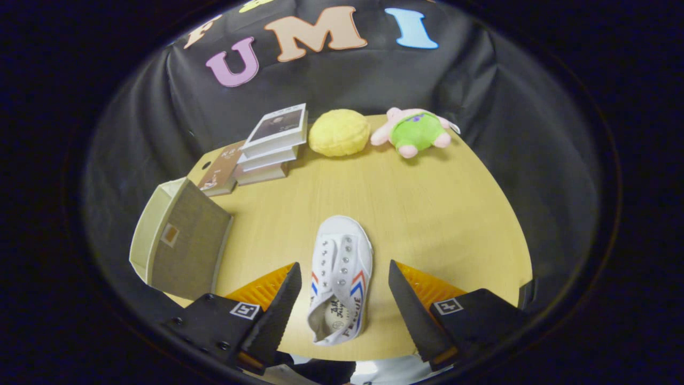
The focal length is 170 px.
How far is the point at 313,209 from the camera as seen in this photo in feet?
1.197

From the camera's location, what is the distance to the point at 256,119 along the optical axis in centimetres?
72.2

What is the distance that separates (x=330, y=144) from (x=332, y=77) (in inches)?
17.79

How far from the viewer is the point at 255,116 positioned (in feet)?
2.317

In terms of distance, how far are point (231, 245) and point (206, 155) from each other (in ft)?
2.414

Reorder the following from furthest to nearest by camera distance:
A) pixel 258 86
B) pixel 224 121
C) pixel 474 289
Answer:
pixel 224 121 > pixel 258 86 > pixel 474 289

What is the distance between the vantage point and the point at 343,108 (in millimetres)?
683

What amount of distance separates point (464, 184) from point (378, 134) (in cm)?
25.8

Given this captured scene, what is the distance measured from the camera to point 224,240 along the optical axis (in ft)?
1.101

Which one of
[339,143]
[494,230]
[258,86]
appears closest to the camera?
[494,230]

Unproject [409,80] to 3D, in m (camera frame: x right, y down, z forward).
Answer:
(0.258, -0.556, 0.520)

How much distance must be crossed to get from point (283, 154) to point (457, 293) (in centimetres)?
45.0

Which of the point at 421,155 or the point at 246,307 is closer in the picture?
the point at 246,307

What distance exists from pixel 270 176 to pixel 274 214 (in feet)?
0.432

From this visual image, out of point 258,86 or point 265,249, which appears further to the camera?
point 258,86

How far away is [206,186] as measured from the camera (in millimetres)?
437

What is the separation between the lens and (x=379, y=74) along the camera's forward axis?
20.58 inches

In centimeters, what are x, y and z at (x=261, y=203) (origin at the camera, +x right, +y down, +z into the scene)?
(-20.9, 1.3, 39.8)

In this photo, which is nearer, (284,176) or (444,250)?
(444,250)

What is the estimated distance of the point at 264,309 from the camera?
0.233ft

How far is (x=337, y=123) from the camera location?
1.297 ft

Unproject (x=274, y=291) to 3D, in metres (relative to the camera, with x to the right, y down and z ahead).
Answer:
(-0.046, 0.069, 0.093)

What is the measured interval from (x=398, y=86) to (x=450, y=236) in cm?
67.2
